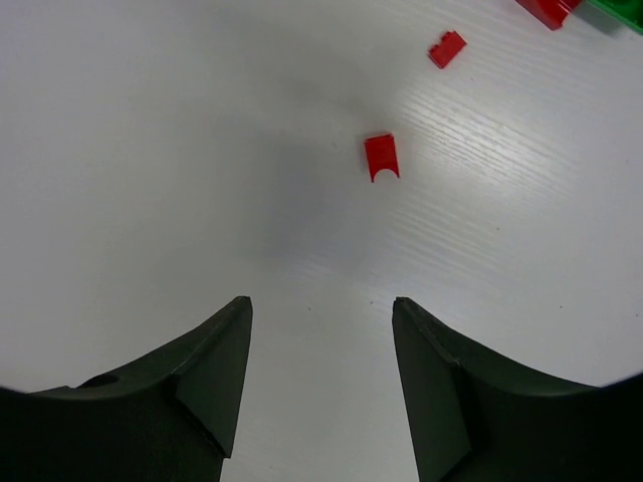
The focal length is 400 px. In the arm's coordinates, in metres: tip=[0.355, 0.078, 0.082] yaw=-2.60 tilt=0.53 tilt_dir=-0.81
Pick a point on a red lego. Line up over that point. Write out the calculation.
Red lego: pixel (443, 52)
Where the gripper would land: (343, 226)
Offset right in the image ~ 0.051 m
Offset up in the image ~ 0.096 m
Image right, in the arm's axes = (cos(yaw), sin(yaw)) = (cos(-2.60), sin(-2.60)) = (-0.857, -0.516)
Image up, in the arm's axes = (-sin(yaw), cos(yaw)) = (0.516, -0.857)
Move = offset right * image right + offset up * image up = 0.051 * (-0.857, -0.516) + 0.096 * (0.516, -0.857) = (0.006, -0.109) m
New position = tip + move = (0.355, 0.078) + (0.006, -0.109) = (0.361, -0.031) m
Distance to move = sqrt(0.006**2 + (-0.109)**2) = 0.109 m
Lined up before the move (within 0.02 m)? 0.109 >= 0.02, so no
